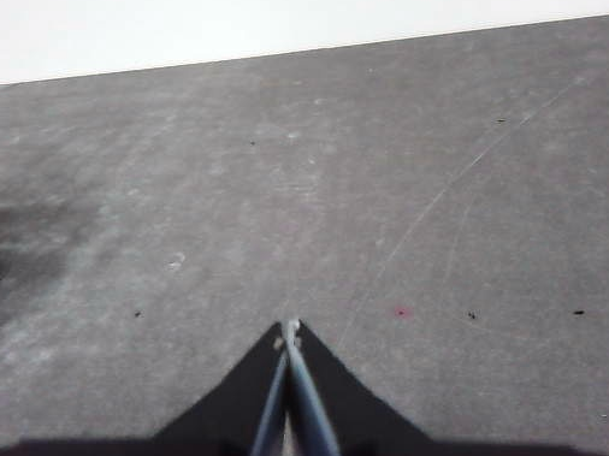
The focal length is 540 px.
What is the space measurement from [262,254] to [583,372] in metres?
0.196

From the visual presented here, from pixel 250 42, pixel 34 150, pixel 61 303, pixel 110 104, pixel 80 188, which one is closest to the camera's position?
pixel 61 303

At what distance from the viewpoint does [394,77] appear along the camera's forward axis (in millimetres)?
607

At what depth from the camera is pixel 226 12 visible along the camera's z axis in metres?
0.736

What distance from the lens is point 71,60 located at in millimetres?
796

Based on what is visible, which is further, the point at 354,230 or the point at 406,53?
the point at 406,53

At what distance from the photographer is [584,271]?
30.8cm

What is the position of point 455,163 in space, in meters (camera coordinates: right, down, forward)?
(0.118, -0.051, 0.430)

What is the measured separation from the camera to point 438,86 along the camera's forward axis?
567 millimetres

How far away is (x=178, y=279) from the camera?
13.87 inches

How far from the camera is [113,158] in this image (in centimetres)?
53.0

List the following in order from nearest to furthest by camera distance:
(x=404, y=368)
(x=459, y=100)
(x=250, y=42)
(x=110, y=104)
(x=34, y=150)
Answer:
(x=404, y=368) → (x=459, y=100) → (x=34, y=150) → (x=110, y=104) → (x=250, y=42)

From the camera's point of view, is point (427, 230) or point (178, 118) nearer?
point (427, 230)

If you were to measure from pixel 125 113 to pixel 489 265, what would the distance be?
472 millimetres

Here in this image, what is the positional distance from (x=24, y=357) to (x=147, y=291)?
78 millimetres

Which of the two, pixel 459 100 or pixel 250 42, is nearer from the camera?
pixel 459 100

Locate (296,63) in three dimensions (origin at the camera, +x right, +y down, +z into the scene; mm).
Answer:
(-10, -214, 706)

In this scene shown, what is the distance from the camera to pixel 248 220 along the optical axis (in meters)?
0.402

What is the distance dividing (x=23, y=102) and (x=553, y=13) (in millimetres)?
695

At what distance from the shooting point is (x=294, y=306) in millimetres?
316

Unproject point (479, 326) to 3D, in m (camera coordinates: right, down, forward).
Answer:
(0.091, 0.051, 0.284)

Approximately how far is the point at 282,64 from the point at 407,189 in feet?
1.214

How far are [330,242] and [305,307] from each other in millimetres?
64
